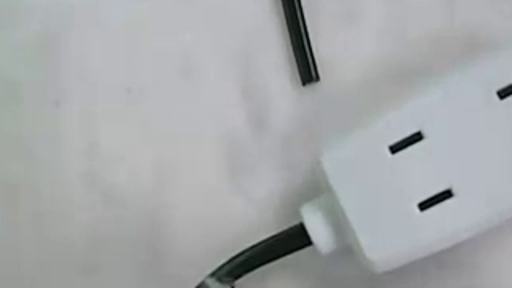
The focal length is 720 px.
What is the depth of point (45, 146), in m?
0.165
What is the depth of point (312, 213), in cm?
14.3
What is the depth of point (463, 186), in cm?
12.9
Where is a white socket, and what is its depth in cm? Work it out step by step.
Pixel: (455, 160)
Opposite edges: (425, 88), (494, 226)
Size in pixels = √((494 - 425)² + (226 - 88)²) = 154 px
Physical size ≈ 2.7 cm
Depth = focal length × physical size / size in pixels = 720 × 2.7 / 154 = 12.6 cm
